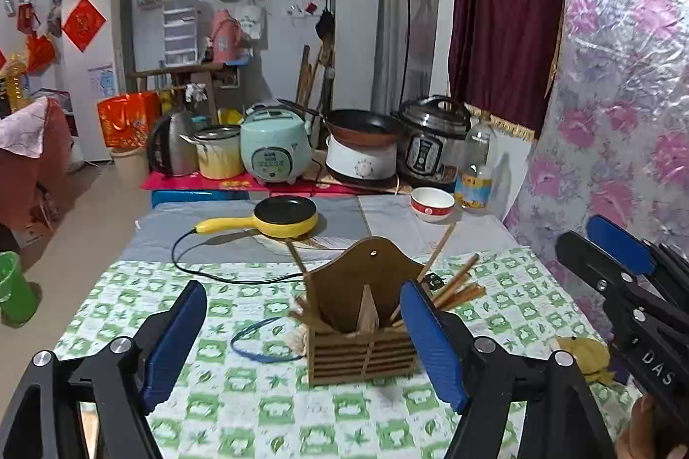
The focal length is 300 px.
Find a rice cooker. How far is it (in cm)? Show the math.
Position in the image: (274, 140)
Edges: (240, 145), (310, 145)
Span in pixels = 310 - 240 = 70 px
Real span ≈ 20.4 cm
Distance = focal length × real span / span in pixels = 300 × 20.4 / 70 = 87.4 cm
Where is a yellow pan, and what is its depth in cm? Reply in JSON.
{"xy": [279, 217], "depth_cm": 68.5}
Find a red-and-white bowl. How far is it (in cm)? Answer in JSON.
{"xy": [432, 204], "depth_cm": 72.5}
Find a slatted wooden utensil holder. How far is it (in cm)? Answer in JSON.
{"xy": [340, 357], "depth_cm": 31.6}
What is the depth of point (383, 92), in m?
2.164
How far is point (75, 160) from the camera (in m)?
2.035
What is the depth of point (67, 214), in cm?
152.2
